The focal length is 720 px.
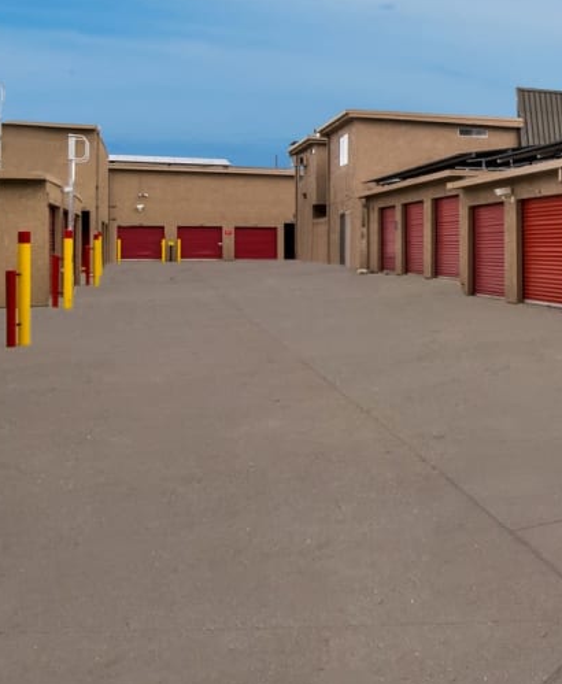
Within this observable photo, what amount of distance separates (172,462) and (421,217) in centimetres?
2099

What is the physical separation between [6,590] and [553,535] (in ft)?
9.70

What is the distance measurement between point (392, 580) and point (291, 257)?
141 ft

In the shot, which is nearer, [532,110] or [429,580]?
[429,580]

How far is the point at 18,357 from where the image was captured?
10183 mm

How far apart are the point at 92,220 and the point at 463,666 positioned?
29.0 metres

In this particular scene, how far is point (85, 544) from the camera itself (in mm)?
4095

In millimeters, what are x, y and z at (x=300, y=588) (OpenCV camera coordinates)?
(85, 1171, 3703)

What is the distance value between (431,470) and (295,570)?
187cm

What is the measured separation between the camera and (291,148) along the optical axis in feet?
134

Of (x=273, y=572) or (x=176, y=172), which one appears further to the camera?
(x=176, y=172)

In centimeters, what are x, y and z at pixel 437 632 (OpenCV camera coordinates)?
(66, 122, 336)

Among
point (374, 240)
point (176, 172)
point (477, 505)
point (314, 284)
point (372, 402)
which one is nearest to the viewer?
point (477, 505)

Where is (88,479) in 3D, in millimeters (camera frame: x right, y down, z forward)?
(-1361, 945, 5142)

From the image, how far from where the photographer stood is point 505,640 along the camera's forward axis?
10.9ft

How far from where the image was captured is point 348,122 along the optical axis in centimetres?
3147

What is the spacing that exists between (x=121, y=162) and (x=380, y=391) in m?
40.3

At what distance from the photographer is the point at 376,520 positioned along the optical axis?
4.55m

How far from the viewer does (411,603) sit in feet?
11.8

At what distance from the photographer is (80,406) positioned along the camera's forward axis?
23.7 feet

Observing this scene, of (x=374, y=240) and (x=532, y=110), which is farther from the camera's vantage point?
(x=532, y=110)

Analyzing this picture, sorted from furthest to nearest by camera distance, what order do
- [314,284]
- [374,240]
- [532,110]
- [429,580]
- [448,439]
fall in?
[532,110] > [374,240] > [314,284] > [448,439] > [429,580]

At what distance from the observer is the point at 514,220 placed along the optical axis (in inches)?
688
